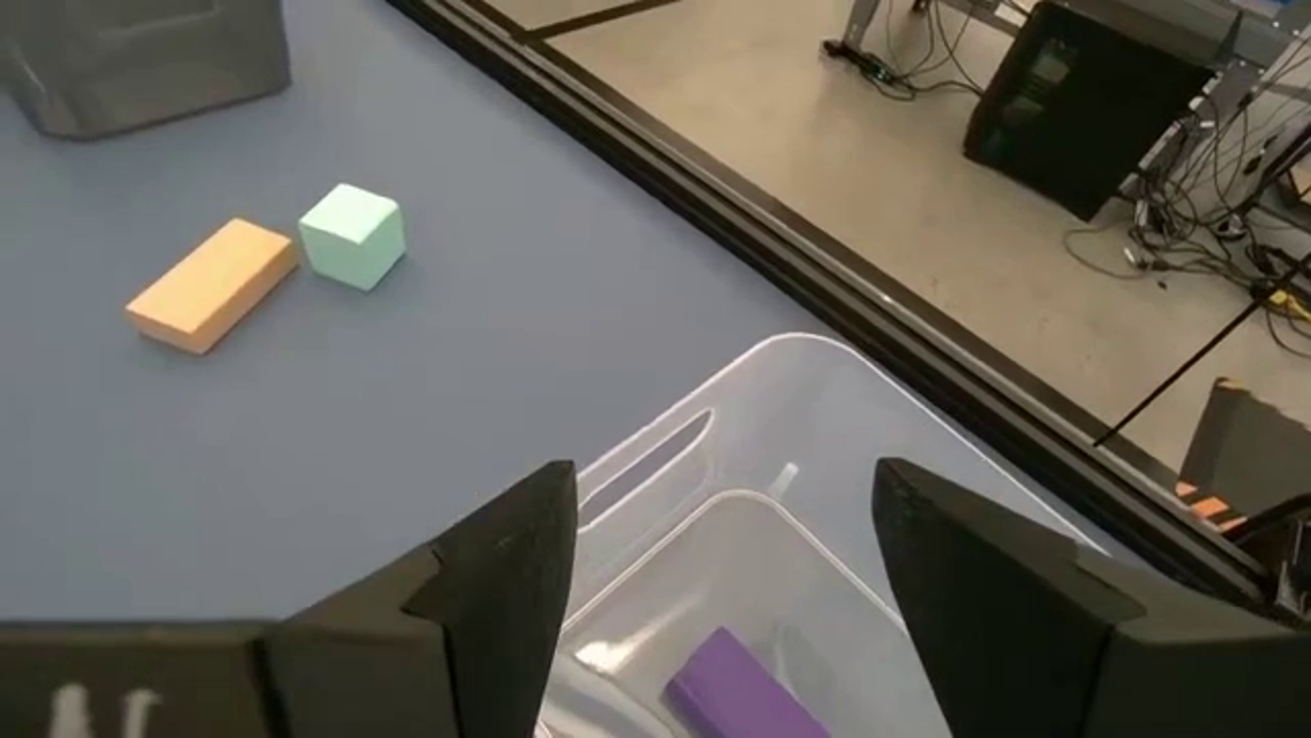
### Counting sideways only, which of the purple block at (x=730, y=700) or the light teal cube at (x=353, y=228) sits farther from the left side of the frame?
The purple block.

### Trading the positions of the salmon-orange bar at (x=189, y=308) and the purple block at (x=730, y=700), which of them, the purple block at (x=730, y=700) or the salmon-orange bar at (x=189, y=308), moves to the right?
The salmon-orange bar.

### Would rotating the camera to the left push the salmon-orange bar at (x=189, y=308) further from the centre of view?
No.

